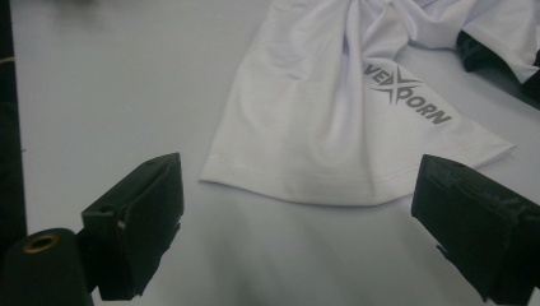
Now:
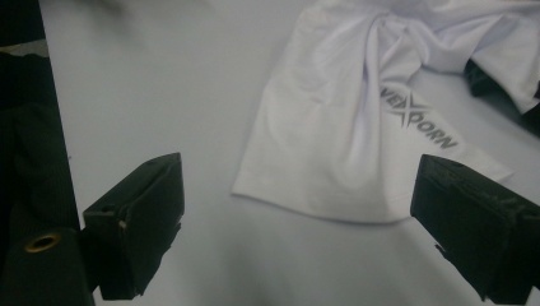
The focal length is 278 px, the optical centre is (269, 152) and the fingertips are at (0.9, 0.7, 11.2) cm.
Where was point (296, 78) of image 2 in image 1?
[270, 55]
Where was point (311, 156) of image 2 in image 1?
[287, 136]
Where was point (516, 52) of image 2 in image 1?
[510, 18]
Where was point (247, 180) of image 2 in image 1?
[217, 165]
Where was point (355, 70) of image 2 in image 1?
[334, 43]
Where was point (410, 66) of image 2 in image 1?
[397, 41]
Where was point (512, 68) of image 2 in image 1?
[507, 34]
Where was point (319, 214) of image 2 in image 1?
[297, 199]
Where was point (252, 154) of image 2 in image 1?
[223, 138]
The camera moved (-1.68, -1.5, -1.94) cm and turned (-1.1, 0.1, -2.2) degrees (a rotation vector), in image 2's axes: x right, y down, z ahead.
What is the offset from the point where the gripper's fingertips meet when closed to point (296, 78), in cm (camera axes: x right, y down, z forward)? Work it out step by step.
In image 1: (270, 55)
Lens distortion: small
With the camera's turn undone = (270, 55) rotated by (1.1, -0.1, 2.2) degrees = (273, 49)
Shift in y = 49 - 78 = -29 px
Pixels from centre = 49 - 152 = -103 px
Depth = (focal length * move down - pixels from centre * move ahead) / shift = (278 * (-1.5) - (-103) * (-1.94)) / (-29) = (-417 - 199.82) / (-29) = -616.82 / (-29) = 21.3 cm
Right of the camera = (x - centre x) * depth / focal length = (296 - 269) * 21.3 / 278 = 2.1 cm
Down from the camera = (y - centre y) * depth / focal length = (78 - 152) * 21.3 / 278 = -5.7 cm
From the fingertips = (right, down, depth) - fingertips = (2.1, -5.7, 21.3) - (0.9, 0.7, 11.2) = (1.2, -6.4, 10.1) cm
Is that point where the fingertips would close? no
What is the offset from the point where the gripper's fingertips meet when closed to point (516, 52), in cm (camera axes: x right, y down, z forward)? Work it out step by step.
In image 1: (510, 18)
Lens distortion: small
With the camera's turn undone = (510, 18) rotated by (1.1, -0.1, 2.2) degrees = (516, 21)
Shift in y = 21 - 52 = -31 px
Pixels from centre = 21 - 152 = -131 px
Depth = (focal length * move down - pixels from centre * move ahead) / shift = (278 * (-1.5) - (-131) * (-1.94)) / (-31) = (-417 - 254.14) / (-31) = -671.14 / (-31) = 21.6 cm
Right of the camera ~ 19.4 cm
Down from the camera ~ -7.8 cm
From the fingertips = (right, down, depth) - fingertips = (19.4, -7.8, 21.6) - (0.9, 0.7, 11.2) = (18.5, -8.5, 10.4) cm
Is that point where the fingertips would close? no
